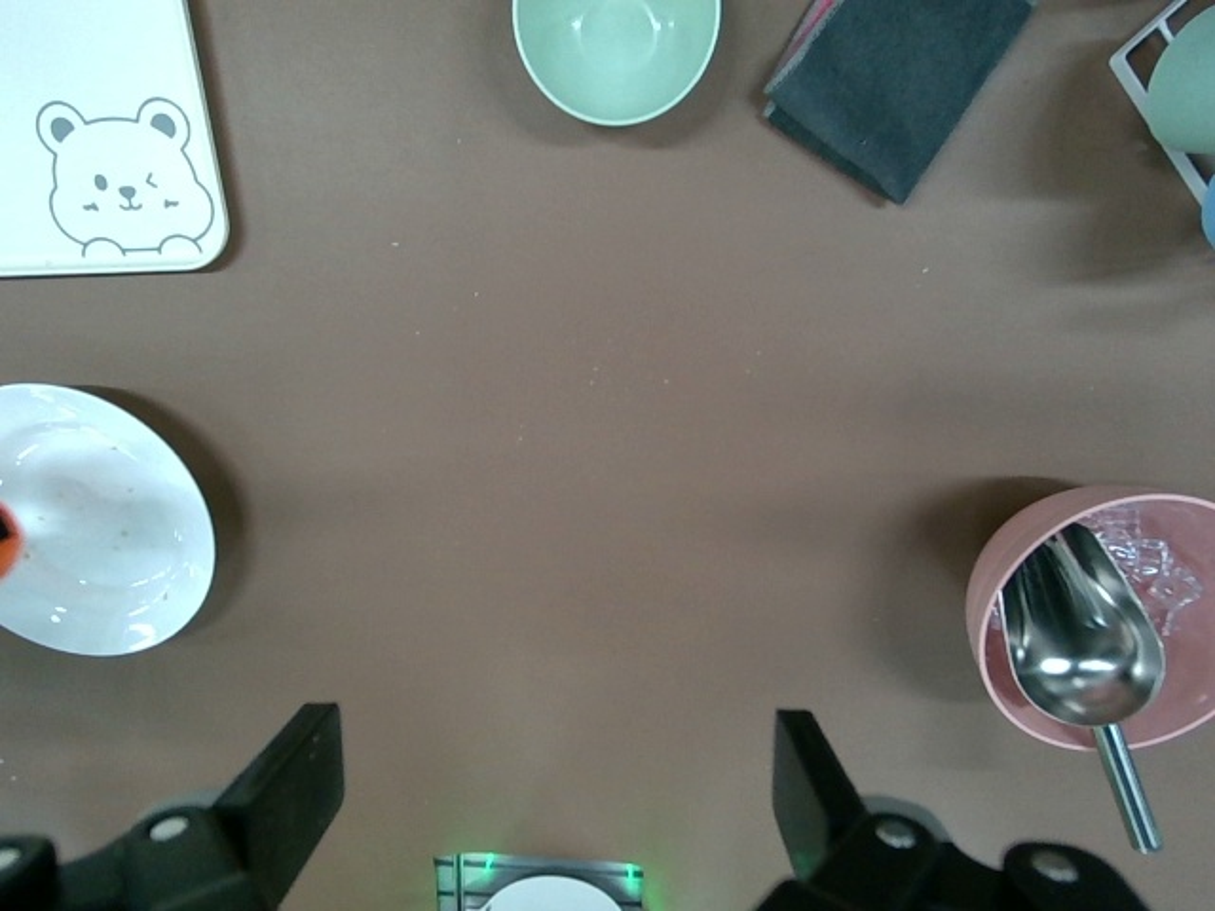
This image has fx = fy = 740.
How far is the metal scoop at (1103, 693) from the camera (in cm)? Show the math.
Real size ≈ 8.1 cm
Endpoints: (1061, 720), (1162, 657)
Size in the image = √((1162 − 1061)² + (720 − 657)²) = 119 px
Depth = focal length × real size / size in the image = 740 × 8.1 / 119 = 50.4 cm
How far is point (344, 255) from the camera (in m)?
0.519
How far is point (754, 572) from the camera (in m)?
0.588
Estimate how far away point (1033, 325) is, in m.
0.522
